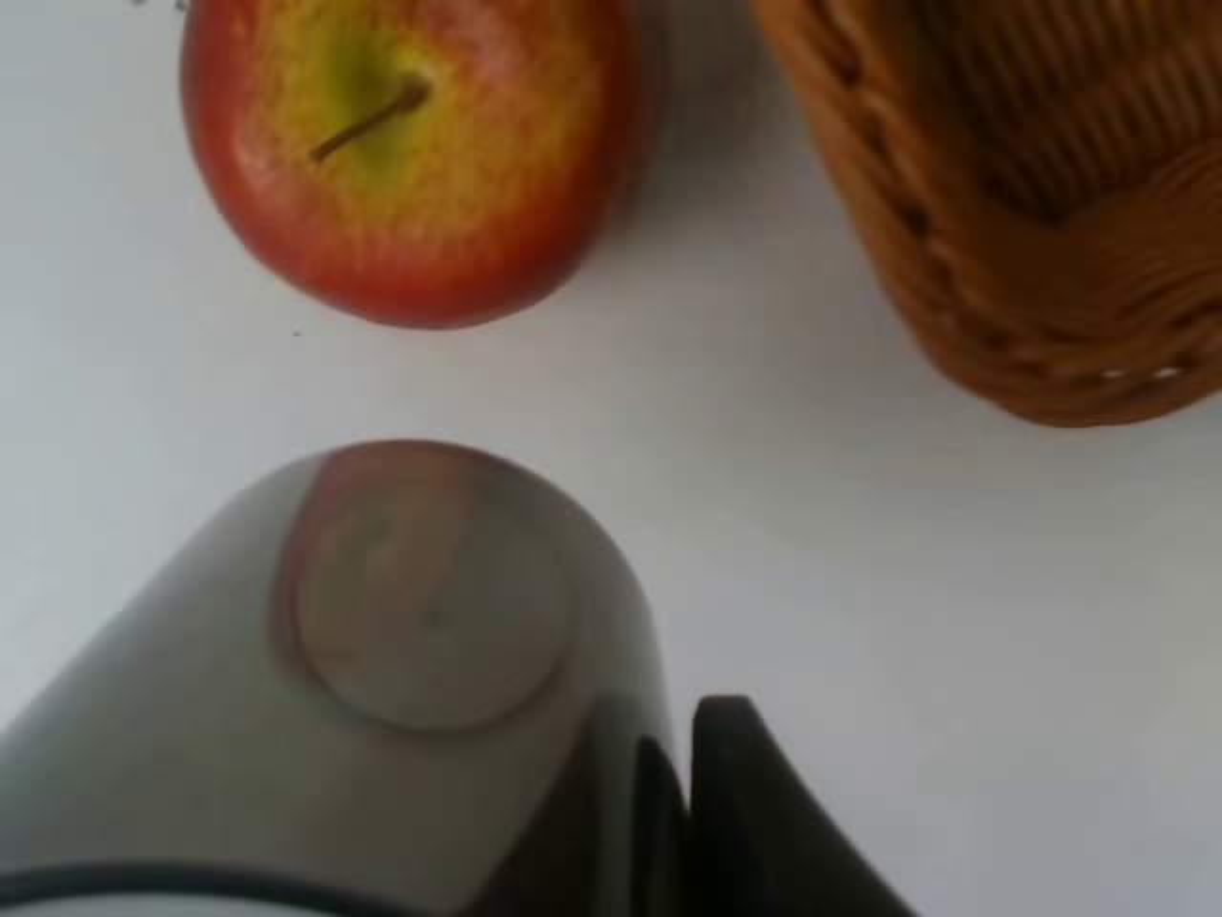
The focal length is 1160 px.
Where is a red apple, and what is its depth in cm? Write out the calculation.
Position in the image: (409, 144)
Edges: (199, 164), (625, 164)
Apparent size = 625 - 199 = 426 px
Real size ≈ 7.0 cm
Depth = focal length * real size / apparent size = 1160 * 7.0 / 426 = 19.1 cm
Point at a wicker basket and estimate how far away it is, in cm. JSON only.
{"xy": [1012, 213], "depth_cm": 24.1}
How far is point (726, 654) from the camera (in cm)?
27.2
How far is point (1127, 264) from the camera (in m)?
0.221
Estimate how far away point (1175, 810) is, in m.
0.274
